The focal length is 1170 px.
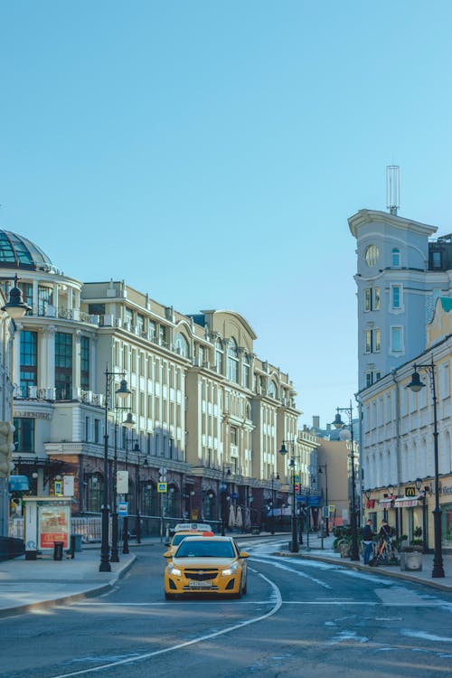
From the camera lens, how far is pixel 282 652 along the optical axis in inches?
601

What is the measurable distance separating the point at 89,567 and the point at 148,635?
25.0m

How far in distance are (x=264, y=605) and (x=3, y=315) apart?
33.6 meters

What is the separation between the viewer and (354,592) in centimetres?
2969

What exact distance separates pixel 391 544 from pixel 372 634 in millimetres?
27085

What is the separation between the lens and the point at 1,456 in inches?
1066

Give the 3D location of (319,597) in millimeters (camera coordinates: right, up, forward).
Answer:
(2182, -6040, 27359)

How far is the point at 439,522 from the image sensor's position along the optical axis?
36.2 m

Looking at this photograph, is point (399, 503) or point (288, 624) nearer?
point (288, 624)

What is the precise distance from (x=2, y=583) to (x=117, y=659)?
687 inches

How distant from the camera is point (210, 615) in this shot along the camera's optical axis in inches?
863

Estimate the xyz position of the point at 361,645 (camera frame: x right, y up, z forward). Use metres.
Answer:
(1.86, -4.21, 16.11)

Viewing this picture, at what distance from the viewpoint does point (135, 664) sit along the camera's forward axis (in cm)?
1376

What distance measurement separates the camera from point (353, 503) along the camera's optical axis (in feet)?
170

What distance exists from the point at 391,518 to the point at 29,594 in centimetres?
4748

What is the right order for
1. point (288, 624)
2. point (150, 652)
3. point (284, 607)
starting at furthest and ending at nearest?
point (284, 607) > point (288, 624) > point (150, 652)

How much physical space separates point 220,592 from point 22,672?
13269mm

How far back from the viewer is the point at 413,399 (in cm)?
6494

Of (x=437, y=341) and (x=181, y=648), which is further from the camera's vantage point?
(x=437, y=341)

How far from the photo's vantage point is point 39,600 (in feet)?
79.5

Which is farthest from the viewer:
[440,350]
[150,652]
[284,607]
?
[440,350]

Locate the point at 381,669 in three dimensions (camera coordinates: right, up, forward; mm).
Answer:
(1777, -3787, 13445)

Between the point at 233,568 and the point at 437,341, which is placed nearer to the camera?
the point at 233,568
